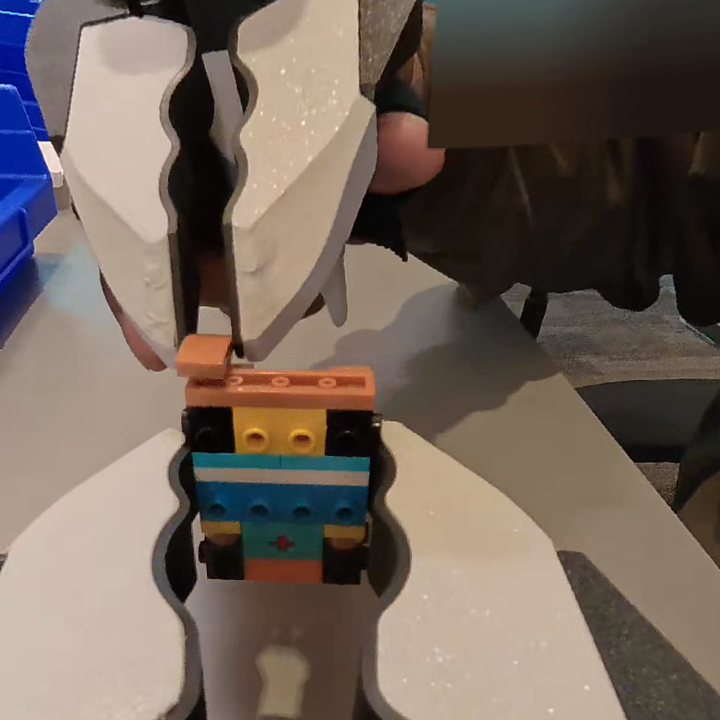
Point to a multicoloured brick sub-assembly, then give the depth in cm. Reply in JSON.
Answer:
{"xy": [280, 496], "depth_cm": 11.8}

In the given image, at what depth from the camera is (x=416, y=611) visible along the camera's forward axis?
80 mm

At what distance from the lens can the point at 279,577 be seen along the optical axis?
0.126 metres

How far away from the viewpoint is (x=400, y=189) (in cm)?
17.2

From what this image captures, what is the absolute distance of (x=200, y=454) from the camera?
0.372 ft

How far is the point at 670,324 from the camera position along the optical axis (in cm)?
245.9
